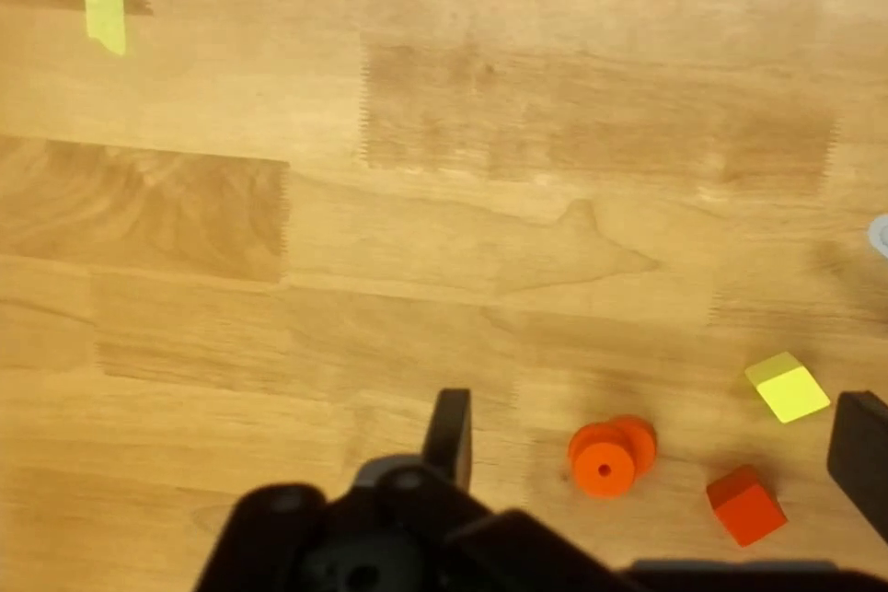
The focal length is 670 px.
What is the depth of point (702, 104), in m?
0.380
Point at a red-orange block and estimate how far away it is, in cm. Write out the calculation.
Location: (747, 512)
Endpoints: (721, 521), (766, 491)
Size in the image = √((766 − 721)² + (521 − 491)²) = 54 px
Actual size ≈ 3.2 cm
Depth = focal length × actual size / size in the image = 670 × 3.2 / 54 = 39.7 cm
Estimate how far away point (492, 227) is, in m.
0.408
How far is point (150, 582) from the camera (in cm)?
49.5
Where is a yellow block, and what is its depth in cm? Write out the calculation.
Location: (792, 394)
Endpoints: (767, 359), (807, 414)
Size in the image = √((807 − 767)² + (414 − 359)²) = 68 px
Actual size ≈ 3.9 cm
Depth = focal length × actual size / size in the image = 670 × 3.9 / 68 = 38.4 cm
